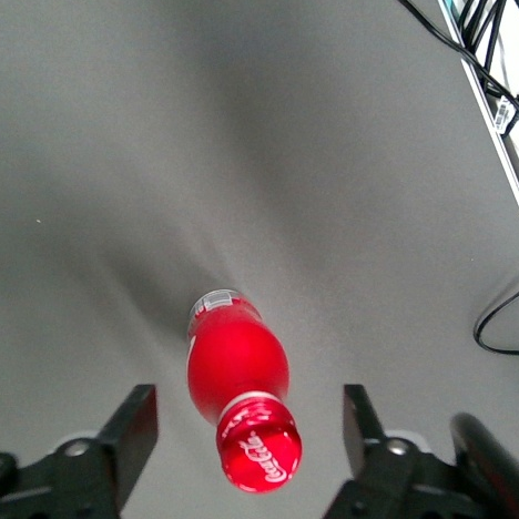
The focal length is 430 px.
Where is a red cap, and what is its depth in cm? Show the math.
Location: (260, 447)
Edge pixels: (243, 399), (273, 489)
Size in pixels = sqrt((273 - 243)**2 + (489 - 399)**2) = 95 px
Physical size ~ 2.9 cm
Distance = focal length * physical size / size in pixels = 430 * 2.9 / 95 = 13.1 cm
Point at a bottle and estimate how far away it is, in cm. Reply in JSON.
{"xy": [237, 363], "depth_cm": 17.8}
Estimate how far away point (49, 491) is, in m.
0.085
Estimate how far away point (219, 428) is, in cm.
14.4
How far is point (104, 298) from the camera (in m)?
0.294
